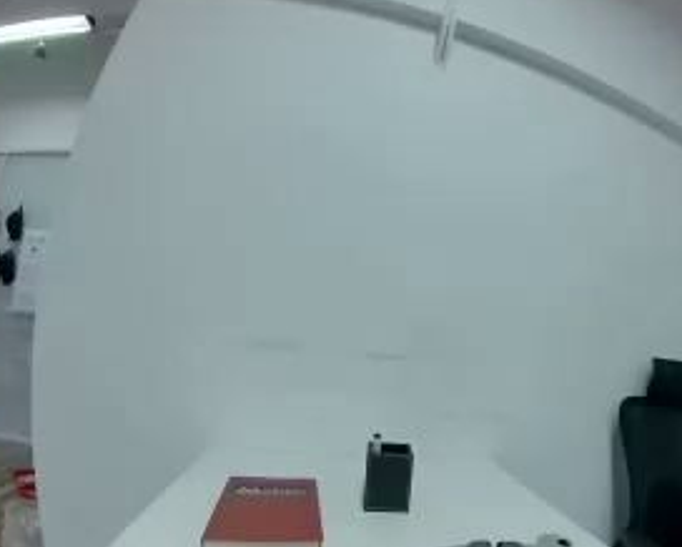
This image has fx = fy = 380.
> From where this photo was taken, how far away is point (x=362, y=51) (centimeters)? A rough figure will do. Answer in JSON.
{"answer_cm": 117}
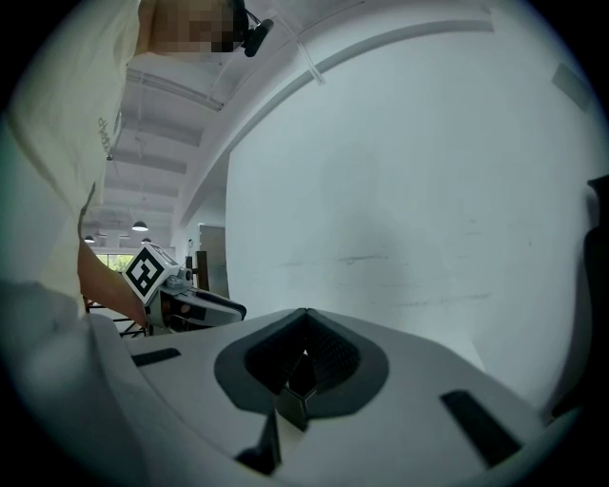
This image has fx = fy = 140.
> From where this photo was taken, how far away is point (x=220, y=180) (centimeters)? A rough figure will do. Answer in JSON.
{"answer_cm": 157}
